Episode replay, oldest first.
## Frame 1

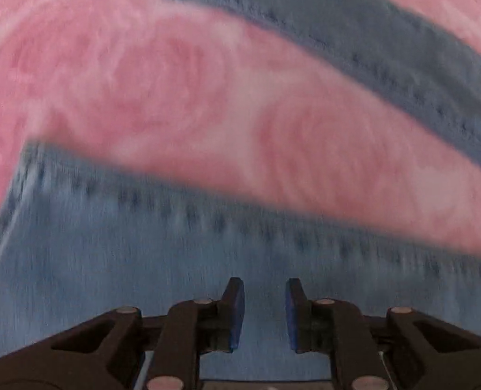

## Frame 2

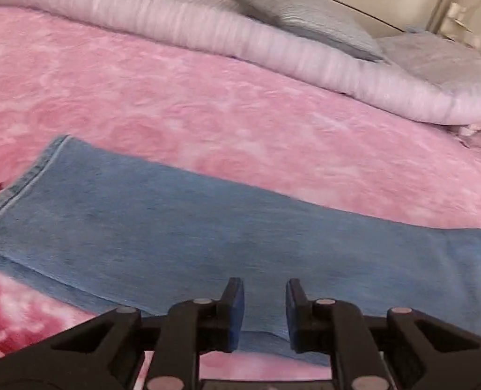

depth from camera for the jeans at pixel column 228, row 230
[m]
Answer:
The camera is 0.33 m from the jeans at pixel column 228, row 230.
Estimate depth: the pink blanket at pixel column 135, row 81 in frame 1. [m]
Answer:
Estimated at 0.25 m.
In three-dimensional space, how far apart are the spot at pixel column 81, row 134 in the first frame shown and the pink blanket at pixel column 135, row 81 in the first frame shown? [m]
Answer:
My estimate is 0.06 m.
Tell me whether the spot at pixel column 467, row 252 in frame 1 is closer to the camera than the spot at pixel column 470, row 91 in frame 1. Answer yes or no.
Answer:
yes
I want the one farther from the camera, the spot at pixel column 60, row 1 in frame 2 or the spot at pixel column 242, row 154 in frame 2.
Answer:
Looks like the spot at pixel column 60, row 1 in frame 2.
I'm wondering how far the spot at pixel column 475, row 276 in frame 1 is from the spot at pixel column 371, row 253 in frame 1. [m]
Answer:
~0.10 m
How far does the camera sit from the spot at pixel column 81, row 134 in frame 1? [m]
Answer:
The camera is 0.22 m from the spot at pixel column 81, row 134 in frame 1.
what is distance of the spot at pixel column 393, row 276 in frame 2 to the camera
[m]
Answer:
The camera is 0.34 m from the spot at pixel column 393, row 276 in frame 2.
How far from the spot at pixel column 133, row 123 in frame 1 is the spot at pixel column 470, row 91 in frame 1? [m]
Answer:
approx 0.32 m
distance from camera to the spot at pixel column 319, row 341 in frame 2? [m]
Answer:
Roughly 0.10 m.
